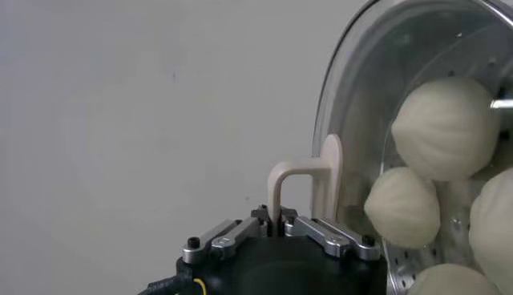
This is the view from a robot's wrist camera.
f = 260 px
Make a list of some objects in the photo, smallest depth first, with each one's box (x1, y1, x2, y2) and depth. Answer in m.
- white steamed bun: [469, 168, 513, 295], 0.129 m
- white steamed bun: [391, 78, 499, 181], 0.176 m
- white steamed bun: [364, 168, 440, 249], 0.228 m

